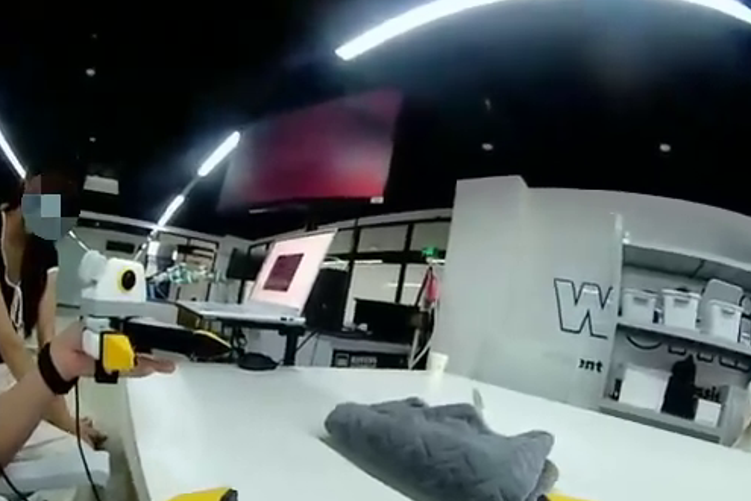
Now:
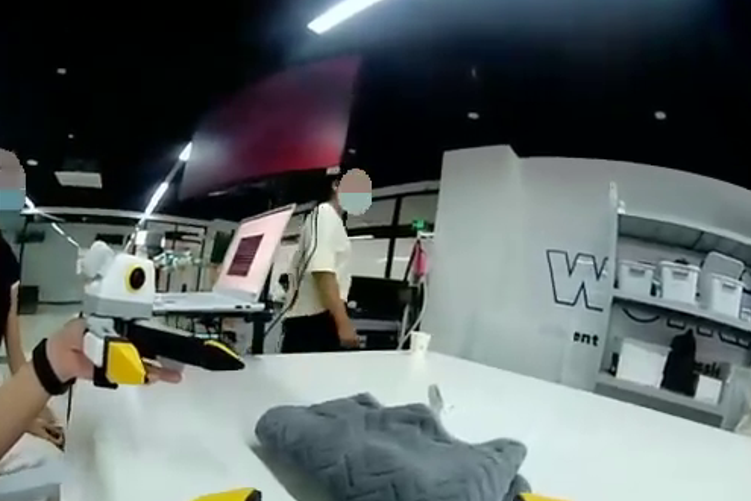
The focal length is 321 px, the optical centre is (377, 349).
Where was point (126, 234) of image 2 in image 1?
[137, 244]
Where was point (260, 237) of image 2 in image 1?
[300, 256]
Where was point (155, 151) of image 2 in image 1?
[171, 163]
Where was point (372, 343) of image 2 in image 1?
[383, 365]
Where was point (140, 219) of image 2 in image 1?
[152, 229]
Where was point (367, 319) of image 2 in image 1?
[378, 341]
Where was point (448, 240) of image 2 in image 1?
[459, 267]
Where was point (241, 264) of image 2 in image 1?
[280, 280]
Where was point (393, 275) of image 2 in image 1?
[404, 300]
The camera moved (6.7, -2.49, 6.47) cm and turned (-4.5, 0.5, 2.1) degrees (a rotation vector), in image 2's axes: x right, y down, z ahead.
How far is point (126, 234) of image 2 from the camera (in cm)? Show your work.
In image 1: (137, 244)
Lens distortion: too large to triangulate
Depth by eye ≈ 418.6 cm
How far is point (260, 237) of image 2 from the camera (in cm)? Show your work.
In image 1: (300, 256)
Lens distortion: too large to triangulate
Depth by eye ≈ 73.4 cm
